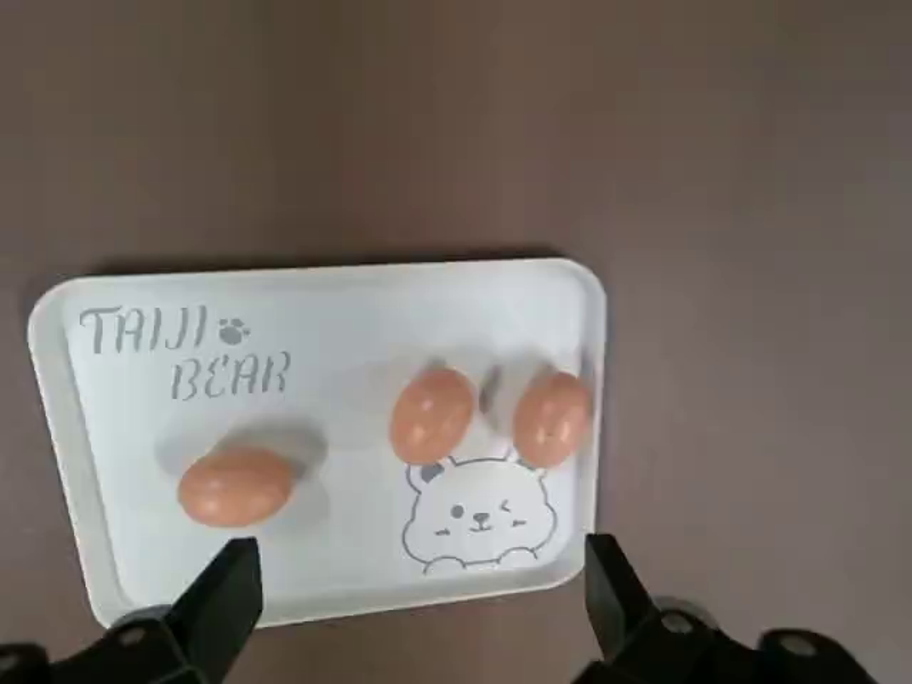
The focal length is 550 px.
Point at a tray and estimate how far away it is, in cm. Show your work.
Location: (302, 356)
Opposite edges: (56, 456), (597, 433)
Apparent size = √((597 - 56)² + (456 - 433)²) = 541 px
True size ≈ 31.5 cm
Distance = focal length × true size / apparent size = 550 × 31.5 / 541 = 32.0 cm
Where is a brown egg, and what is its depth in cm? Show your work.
Location: (235, 485)
Opposite edges: (180, 486), (292, 486)
Apparent size = 292 - 180 = 112 px
True size ≈ 5.9 cm
Distance = focal length × true size / apparent size = 550 × 5.9 / 112 = 29.0 cm
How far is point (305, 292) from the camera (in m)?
0.303
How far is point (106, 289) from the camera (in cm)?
28.4
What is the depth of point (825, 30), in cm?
31.5
